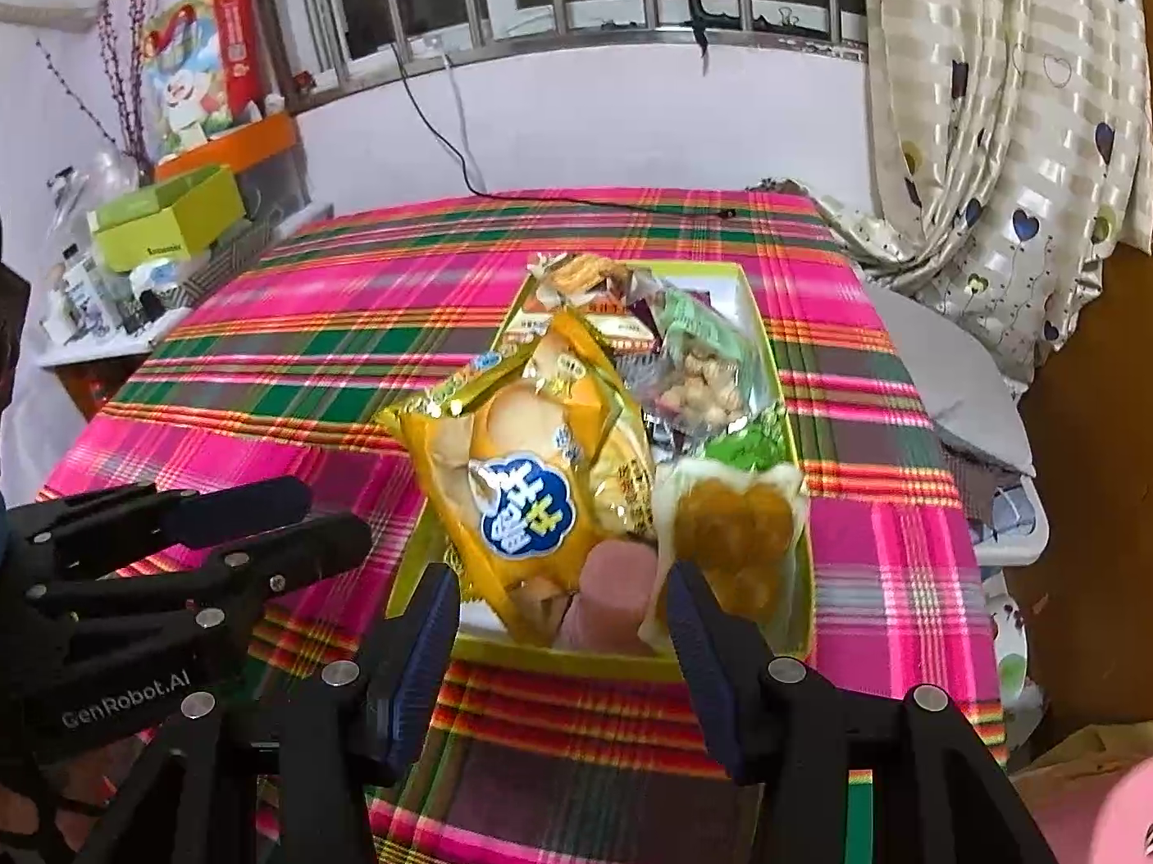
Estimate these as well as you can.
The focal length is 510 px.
**Reading across the image the way English is read, which one comes later, the blue logo at (536, 477) or the green packet at (749, 448)?**
the green packet

**Sweeping across the image from its left edge, which of the blue logo at (536, 477) or the green packet at (749, 448) would the gripper draw level with first?**
the blue logo

